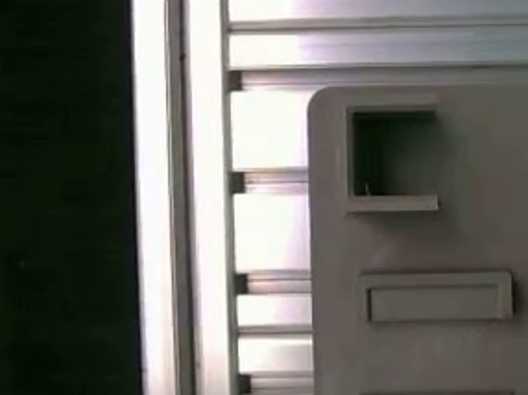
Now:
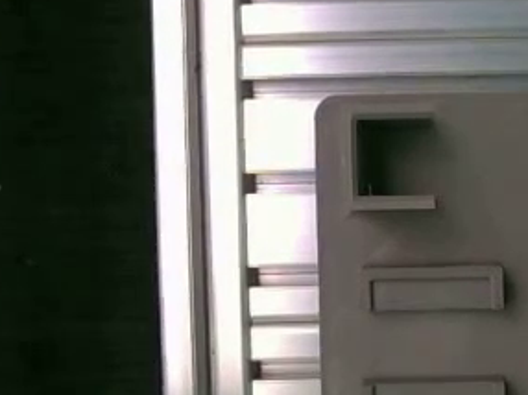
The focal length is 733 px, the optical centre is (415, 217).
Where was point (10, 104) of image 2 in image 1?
[1, 102]
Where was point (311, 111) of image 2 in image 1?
[303, 104]
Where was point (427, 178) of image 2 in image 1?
[429, 176]
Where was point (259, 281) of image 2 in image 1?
[247, 288]
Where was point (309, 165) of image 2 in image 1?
[301, 162]
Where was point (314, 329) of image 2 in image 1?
[307, 340]
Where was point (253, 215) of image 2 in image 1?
[241, 216]
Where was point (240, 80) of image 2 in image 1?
[227, 70]
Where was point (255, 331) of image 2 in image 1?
[243, 342]
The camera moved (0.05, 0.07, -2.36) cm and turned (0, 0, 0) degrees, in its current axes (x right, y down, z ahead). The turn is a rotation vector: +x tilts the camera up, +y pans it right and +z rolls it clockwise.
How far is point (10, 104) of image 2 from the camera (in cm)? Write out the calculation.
In image 1: (1, 102)
Lens distortion: too large to triangulate
Depth ≈ 113.3 cm
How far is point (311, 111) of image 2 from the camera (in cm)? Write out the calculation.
In image 1: (303, 104)
Lens distortion: small
With the camera's turn undone = (303, 104) rotated by (0, 0, 0) degrees = (303, 104)
Parallax in x = 303 − 311 = -8 px, too small to triangulate
Depth ≈ 30.9 cm
